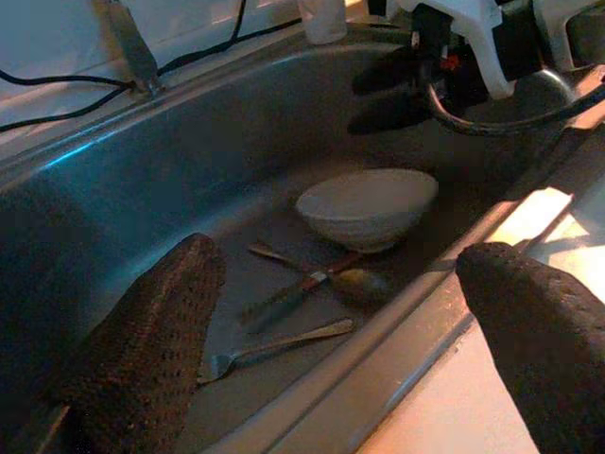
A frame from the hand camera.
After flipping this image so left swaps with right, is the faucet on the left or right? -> Right.
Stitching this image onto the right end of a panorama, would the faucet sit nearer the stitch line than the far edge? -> Yes.
